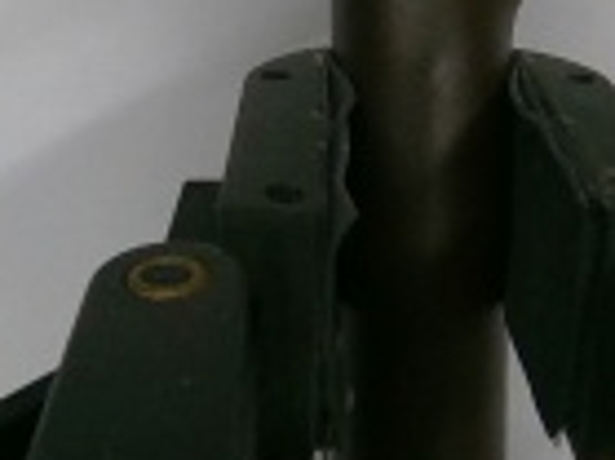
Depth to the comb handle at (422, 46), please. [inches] 3.7 in
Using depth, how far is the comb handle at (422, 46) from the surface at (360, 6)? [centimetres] 0.8 cm
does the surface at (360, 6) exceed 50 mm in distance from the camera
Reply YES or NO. YES
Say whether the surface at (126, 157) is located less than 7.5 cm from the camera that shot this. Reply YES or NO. NO
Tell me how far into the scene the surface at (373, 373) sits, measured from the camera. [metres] 0.095 m
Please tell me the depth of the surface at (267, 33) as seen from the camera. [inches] 5.6 in
